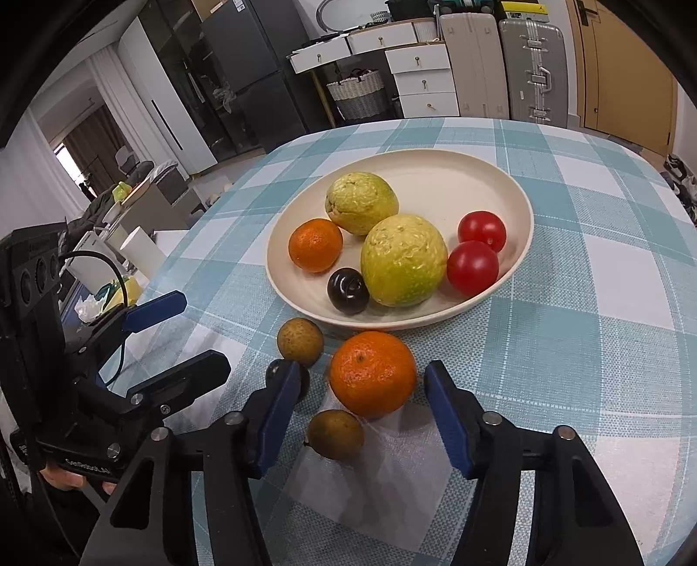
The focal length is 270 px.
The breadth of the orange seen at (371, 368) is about 3.8 centimeters.
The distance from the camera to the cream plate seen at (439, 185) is 21.2 centimeters.
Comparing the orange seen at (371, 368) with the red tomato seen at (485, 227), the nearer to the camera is the orange.
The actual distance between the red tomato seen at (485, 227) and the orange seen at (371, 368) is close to 10.1 centimeters.
